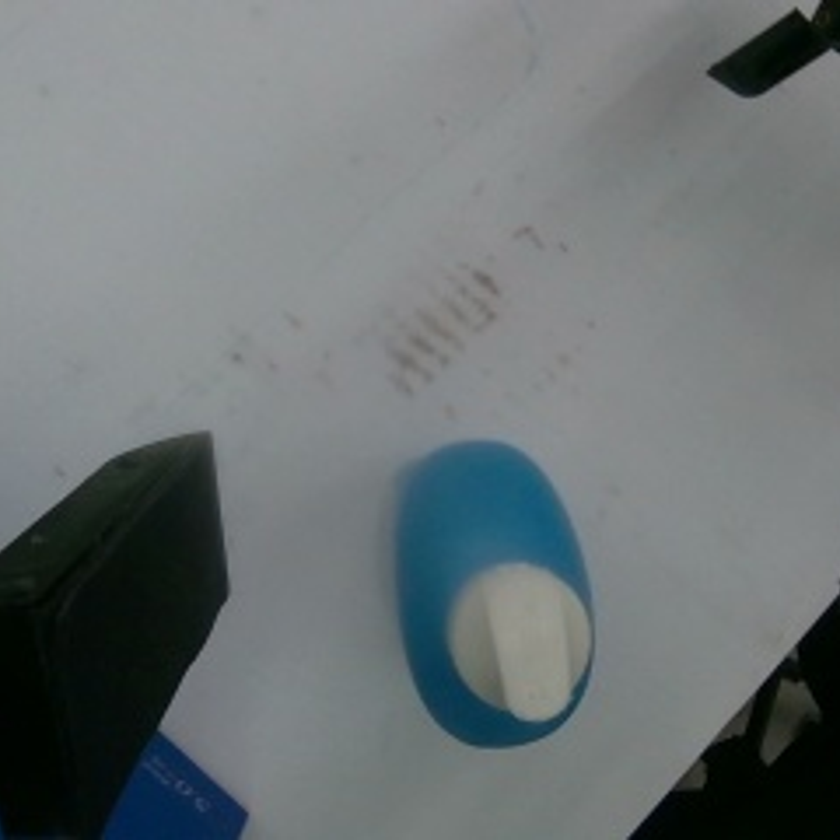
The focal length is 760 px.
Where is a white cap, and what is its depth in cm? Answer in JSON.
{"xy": [519, 621], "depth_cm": 16.9}
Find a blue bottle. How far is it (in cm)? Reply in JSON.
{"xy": [495, 582], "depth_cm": 17.8}
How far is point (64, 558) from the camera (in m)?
0.069
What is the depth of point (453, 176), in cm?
37.9
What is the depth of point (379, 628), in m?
0.355
